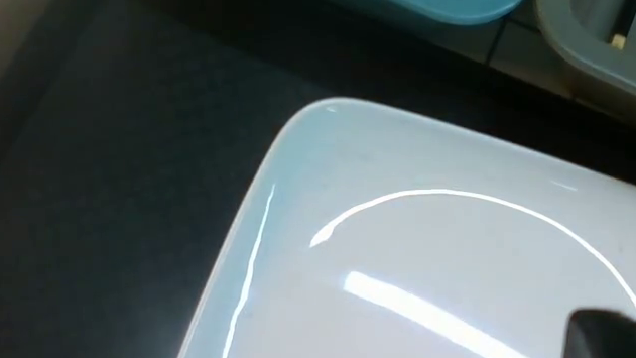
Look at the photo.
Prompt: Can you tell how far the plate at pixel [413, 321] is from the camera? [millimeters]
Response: Roughly 423 millimeters from the viewpoint.

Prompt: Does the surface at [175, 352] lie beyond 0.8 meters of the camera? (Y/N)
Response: N

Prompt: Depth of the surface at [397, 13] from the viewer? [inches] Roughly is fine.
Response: Its depth is about 17 inches.

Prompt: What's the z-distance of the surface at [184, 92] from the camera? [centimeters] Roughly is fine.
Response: I'd estimate 46 centimeters.

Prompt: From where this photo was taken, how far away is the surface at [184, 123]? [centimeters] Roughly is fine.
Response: Estimated at 46 centimeters.

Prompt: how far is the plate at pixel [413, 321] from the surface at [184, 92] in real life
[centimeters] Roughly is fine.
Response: 16 centimeters or so.

